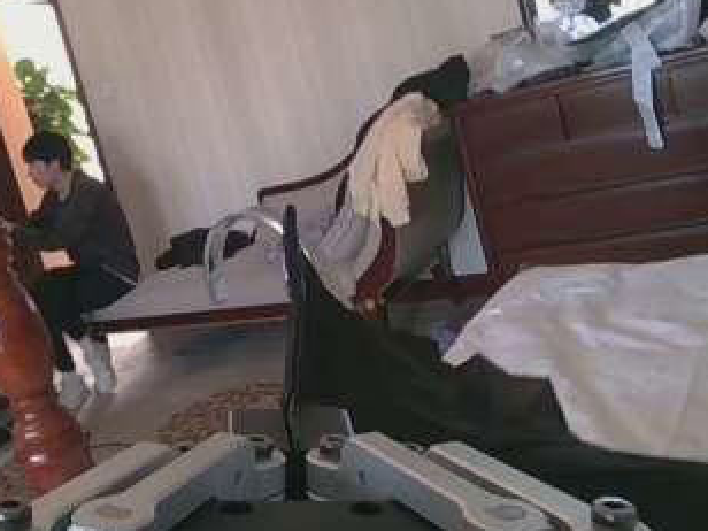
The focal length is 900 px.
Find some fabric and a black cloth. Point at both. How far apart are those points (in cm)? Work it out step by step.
Fabric: at (387, 164), depth: about 323.2 cm
Black cloth: at (86, 221), depth: about 415.6 cm
Offset in the image plane: about 124.9 cm
Depth offset = 415.6 - 323.2 = 92.4 cm
Distance = sqrt(offset in the image plane^2 + depth offset^2) = sqrt(124.9^2 + 92.4^2) = 155.4 cm
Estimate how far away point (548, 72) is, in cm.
321.4
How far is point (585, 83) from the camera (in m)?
3.08
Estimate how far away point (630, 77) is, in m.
3.00
